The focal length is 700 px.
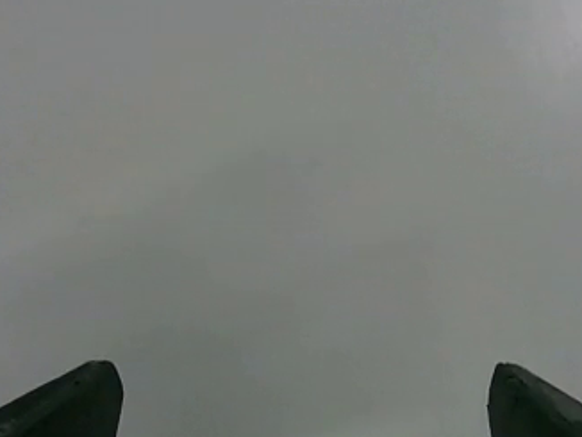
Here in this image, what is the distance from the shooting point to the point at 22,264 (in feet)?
1.244

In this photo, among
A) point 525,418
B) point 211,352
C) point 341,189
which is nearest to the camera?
point 525,418

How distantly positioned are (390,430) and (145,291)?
14.6 cm

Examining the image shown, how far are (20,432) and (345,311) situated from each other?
250 mm

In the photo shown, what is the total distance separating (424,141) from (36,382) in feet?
0.814

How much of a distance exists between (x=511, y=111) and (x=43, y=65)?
22.6 cm

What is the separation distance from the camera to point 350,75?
12.88 inches

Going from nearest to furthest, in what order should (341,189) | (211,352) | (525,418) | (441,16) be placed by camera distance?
(525,418) < (441,16) < (341,189) < (211,352)

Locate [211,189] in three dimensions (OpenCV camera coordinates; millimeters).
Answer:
(-39, -13, 350)

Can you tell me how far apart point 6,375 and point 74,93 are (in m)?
0.162

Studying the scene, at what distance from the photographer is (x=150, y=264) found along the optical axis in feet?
1.191

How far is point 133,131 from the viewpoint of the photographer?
354 mm

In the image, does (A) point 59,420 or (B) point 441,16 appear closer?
(A) point 59,420

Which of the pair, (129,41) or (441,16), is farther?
(129,41)

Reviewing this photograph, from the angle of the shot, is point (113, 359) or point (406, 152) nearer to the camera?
point (406, 152)

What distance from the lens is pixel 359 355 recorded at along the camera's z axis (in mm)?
345

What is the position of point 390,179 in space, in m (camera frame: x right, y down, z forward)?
(0.047, -0.018, 0.330)

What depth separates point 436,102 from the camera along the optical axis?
12.61 inches

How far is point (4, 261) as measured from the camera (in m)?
0.381

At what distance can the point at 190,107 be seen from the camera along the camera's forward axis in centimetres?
34.6

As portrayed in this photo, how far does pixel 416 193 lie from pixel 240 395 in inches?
5.50

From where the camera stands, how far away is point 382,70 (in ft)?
1.062

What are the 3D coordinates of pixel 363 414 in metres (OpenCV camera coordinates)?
(0.037, 0.101, 0.349)
